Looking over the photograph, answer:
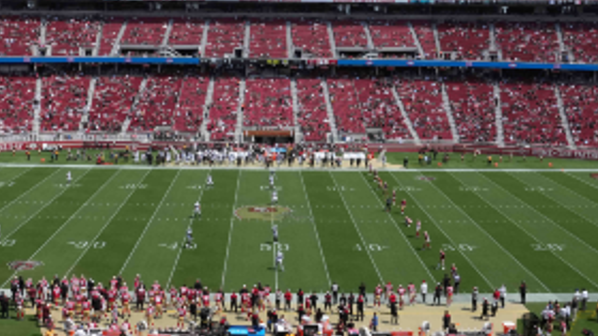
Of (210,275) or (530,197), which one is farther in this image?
(530,197)

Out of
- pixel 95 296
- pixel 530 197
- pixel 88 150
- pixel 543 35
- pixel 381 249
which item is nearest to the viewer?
pixel 95 296

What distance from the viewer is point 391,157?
168 feet

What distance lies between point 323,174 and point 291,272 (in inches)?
718

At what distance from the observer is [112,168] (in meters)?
45.4

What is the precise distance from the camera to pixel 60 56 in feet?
189

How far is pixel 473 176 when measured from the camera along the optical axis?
4503 cm

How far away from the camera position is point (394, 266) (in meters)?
28.5

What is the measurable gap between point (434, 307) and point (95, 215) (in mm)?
17186

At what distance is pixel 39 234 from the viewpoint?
30944mm

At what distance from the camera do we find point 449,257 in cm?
2977

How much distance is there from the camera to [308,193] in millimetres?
39595

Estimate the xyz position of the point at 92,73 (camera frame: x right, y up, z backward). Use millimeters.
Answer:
(-17469, 7970, -58325)

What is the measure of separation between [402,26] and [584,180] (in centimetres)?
2568

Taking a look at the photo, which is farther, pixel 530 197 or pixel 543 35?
pixel 543 35

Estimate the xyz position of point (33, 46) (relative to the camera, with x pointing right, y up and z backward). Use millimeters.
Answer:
(-22575, 10305, -57855)

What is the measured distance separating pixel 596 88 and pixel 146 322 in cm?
4638

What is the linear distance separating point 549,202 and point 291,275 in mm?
17957

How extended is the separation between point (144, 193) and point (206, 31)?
2739 centimetres

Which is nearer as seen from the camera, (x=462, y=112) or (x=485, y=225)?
(x=485, y=225)

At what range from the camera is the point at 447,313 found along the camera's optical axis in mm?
23469

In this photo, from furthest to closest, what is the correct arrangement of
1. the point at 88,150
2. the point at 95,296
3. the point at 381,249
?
the point at 88,150
the point at 381,249
the point at 95,296

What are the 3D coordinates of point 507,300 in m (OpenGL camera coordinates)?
(7.11, -4.42, -25.63)
